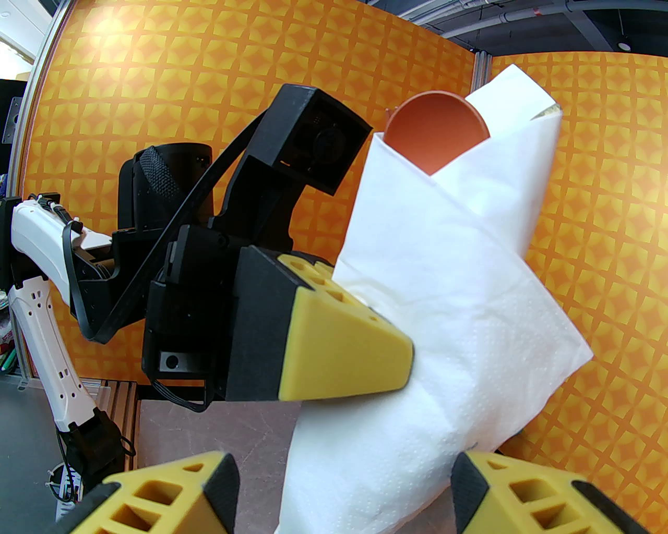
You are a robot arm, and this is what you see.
Move the jaws to point at the napkin at (x=449, y=313): how far each way?
[A] left by 27 mm, then down by 37 mm
[B] right by 27 mm, then down by 37 mm
[C] left by 27 mm, then up by 37 mm
[D] right by 27 mm, then up by 37 mm
Answer:
D
How far does the hand have to reach forward to get level with the napkin at (x=449, y=313)? No need to be exact.
Answer:
20 mm
